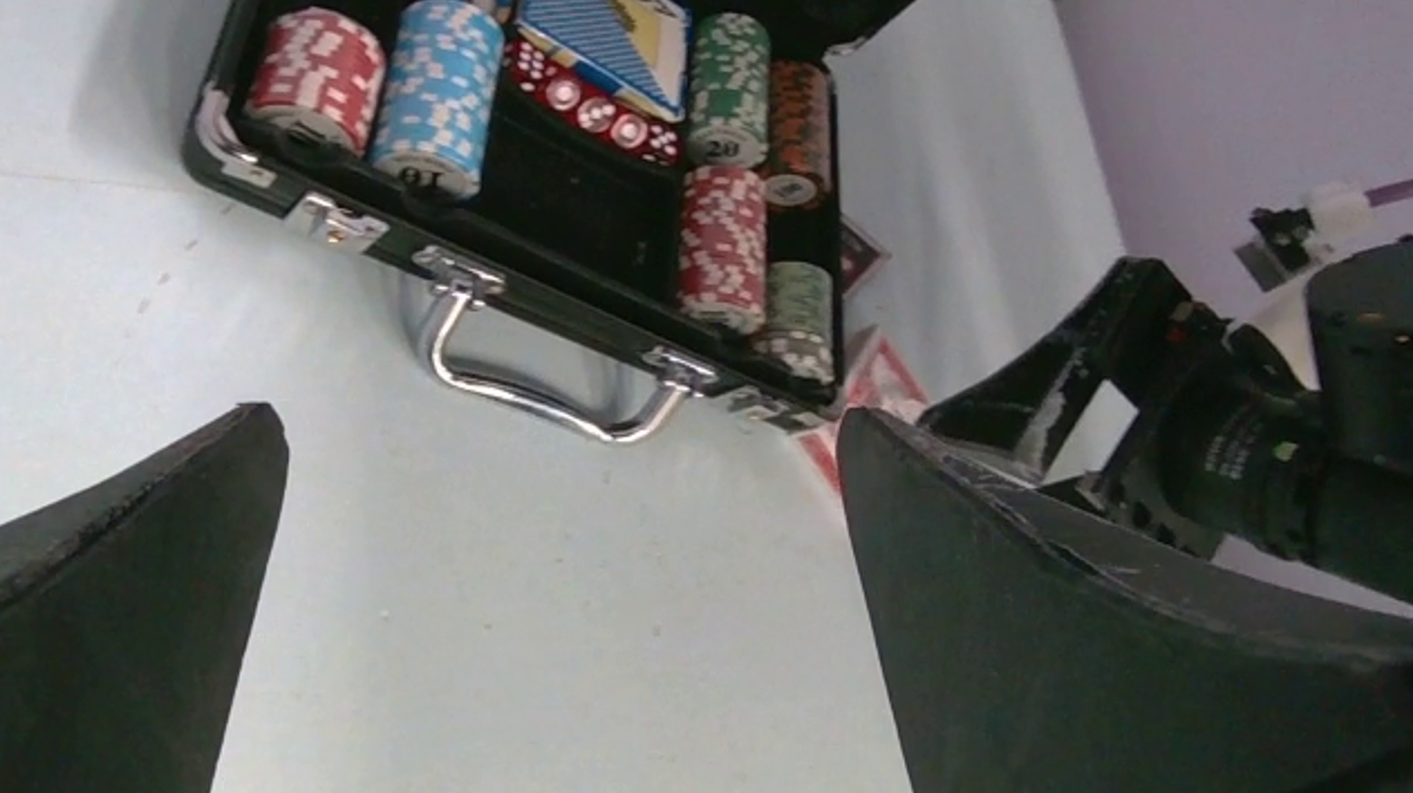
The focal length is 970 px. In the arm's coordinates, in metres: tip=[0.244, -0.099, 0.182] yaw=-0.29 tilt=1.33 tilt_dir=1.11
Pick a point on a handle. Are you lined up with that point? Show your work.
Handle: at (466, 283)
Going straight down, the gripper lands at: (201, 561)
Error right in the picture ≈ 0.066 m
Error up in the picture ≈ 0.096 m
Picture right, in the arm's axes = (cos(yaw), sin(yaw)) = (cos(-0.29), sin(-0.29)) = (0.958, -0.286)
Picture up, in the arm's axes = (-sin(yaw), cos(yaw)) = (0.286, 0.958)
Move = error right * picture right + error up * picture up = 0.066 * (0.958, -0.286) + 0.096 * (0.286, 0.958) = (0.091, 0.073) m
New position = tip + move = (0.244, -0.099) + (0.091, 0.073) = (0.335, -0.026) m
Distance to move = sqrt(0.091^2 + 0.073^2) = 0.117 m
Lined up (within 0.02 m)? 0.117 >= 0.02, so no
